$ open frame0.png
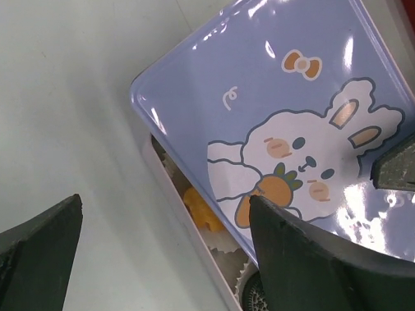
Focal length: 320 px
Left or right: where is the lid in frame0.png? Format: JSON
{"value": "right"}
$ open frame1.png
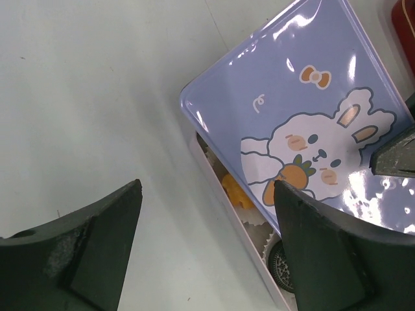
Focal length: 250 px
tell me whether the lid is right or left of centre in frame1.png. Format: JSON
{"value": "right"}
